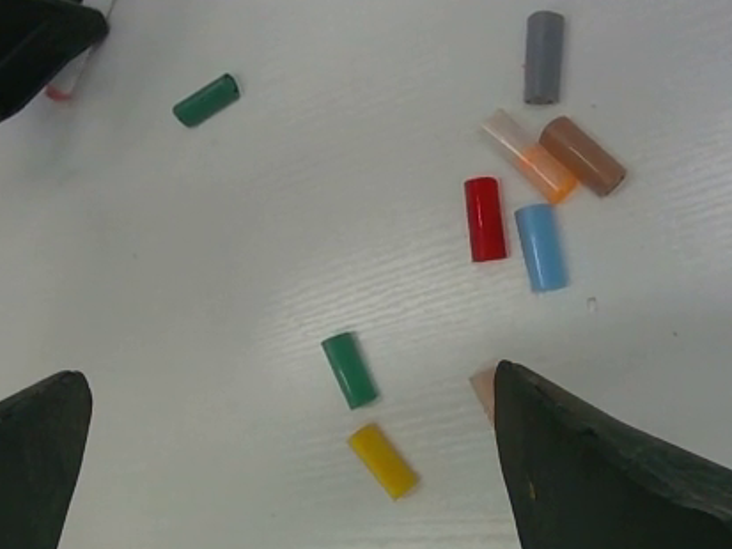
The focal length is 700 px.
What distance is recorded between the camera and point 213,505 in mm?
319

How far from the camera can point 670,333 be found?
0.790ft

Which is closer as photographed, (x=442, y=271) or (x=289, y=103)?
(x=442, y=271)

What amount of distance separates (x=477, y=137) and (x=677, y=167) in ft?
0.229

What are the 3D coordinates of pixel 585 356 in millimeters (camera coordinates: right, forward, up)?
(77, 252, -29)

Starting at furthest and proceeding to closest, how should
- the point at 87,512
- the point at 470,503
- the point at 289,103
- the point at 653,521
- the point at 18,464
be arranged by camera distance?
the point at 87,512
the point at 289,103
the point at 470,503
the point at 18,464
the point at 653,521

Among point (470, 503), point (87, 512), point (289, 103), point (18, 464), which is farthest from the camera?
point (87, 512)

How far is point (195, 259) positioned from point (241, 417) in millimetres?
76

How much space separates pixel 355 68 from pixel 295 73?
0.029 meters

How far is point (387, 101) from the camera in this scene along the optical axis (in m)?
0.284

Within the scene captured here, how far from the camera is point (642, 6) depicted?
24.5 centimetres

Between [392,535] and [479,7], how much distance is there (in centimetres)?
20.9

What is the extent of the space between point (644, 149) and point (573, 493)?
170 mm

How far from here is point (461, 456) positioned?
0.270 metres

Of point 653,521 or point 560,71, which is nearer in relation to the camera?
point 653,521

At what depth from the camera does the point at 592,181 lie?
245 millimetres

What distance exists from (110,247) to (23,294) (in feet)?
0.233

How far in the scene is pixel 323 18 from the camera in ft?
0.972

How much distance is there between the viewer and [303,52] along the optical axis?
300mm

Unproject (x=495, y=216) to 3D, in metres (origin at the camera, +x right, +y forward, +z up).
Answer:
(0.047, 0.260, 0.021)

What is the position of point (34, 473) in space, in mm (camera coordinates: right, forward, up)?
(-57, 115, -34)

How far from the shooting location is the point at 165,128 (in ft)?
1.088

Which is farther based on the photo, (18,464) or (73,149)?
(73,149)
